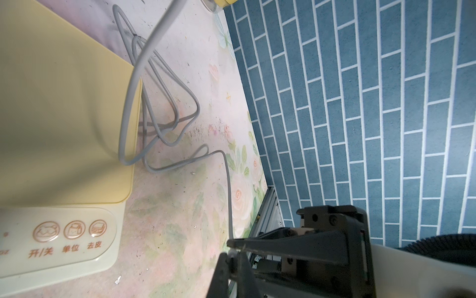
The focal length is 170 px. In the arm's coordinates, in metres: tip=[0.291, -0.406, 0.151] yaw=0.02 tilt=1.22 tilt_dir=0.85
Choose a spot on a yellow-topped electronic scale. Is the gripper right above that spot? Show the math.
Yellow-topped electronic scale: at (64, 115)
Going straight down, the gripper lands at: (116, 240)
Offset right in the image ≈ -0.058 m
Offset up in the image ≈ 0.084 m
Image right, in the arm's axes = (cos(yaw), sin(yaw)) = (cos(0.02), sin(0.02)) = (1.000, 0.020)
Image up, in the arm's axes = (-sin(yaw), cos(yaw)) = (-0.020, 1.000)
Move = offset right × image right + offset up × image up = -0.058 × (1.000, 0.020) + 0.084 × (-0.020, 1.000) = (-0.060, 0.083) m
Target = tip + move = (0.291, -0.406) + (-0.060, 0.083) = (0.231, -0.323) m
Length of the move = √((-0.060)² + 0.083²) = 0.102 m
Lined up (within 0.02 m)? 0.102 ≥ 0.02, so no
